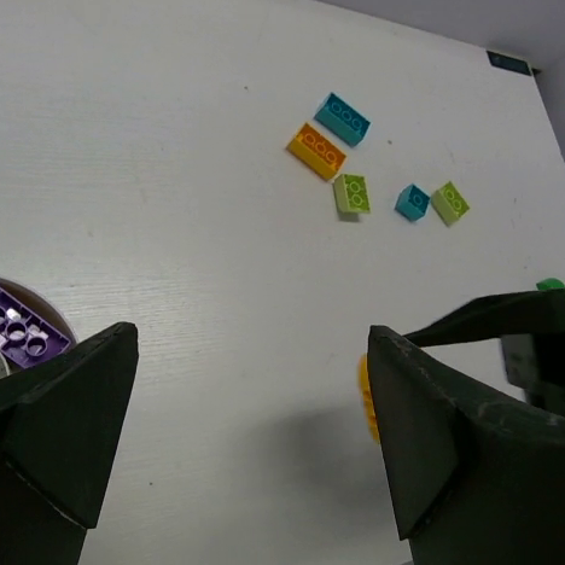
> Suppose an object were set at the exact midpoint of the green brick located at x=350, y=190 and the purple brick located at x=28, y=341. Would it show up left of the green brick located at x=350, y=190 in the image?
Yes.
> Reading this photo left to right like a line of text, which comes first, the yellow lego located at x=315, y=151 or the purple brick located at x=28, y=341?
The purple brick.
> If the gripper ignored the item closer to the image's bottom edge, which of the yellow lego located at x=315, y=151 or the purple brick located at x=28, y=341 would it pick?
The yellow lego.
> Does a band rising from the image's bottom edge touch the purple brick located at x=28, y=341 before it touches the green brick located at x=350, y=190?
Yes.
